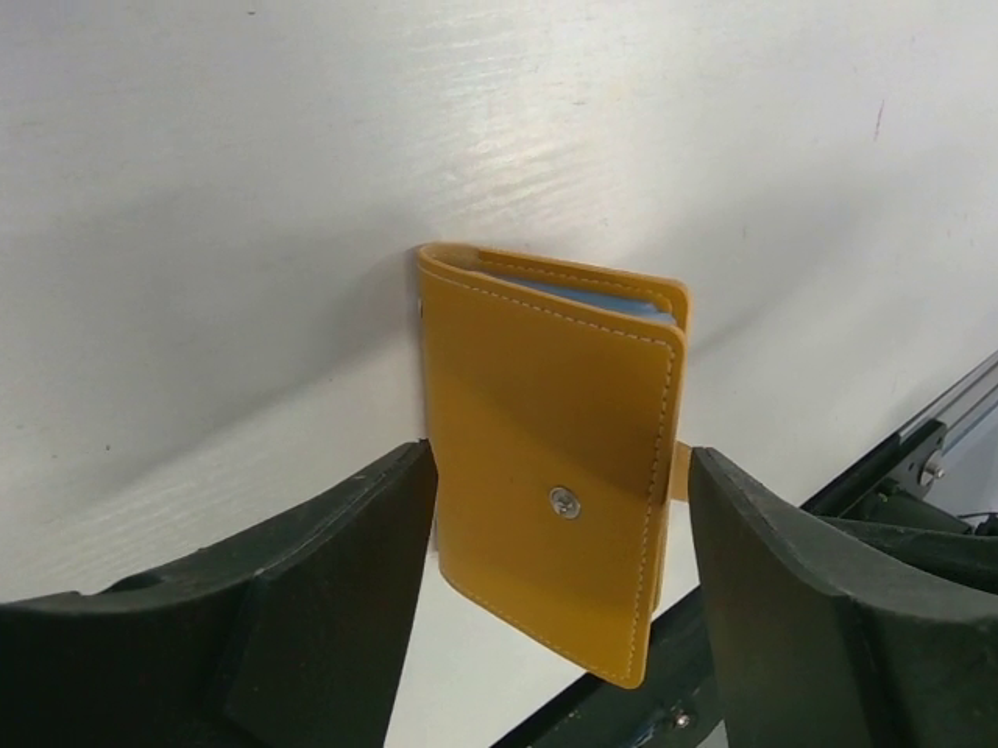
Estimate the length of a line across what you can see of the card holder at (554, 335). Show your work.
True size ≈ 11.0 cm
Edge pixels: (549, 648), (553, 261)
Apparent size = √((553 − 549)² + (648 − 261)²) = 387 px
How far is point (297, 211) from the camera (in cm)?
15.6
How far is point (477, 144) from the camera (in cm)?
17.9
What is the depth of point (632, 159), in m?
0.216
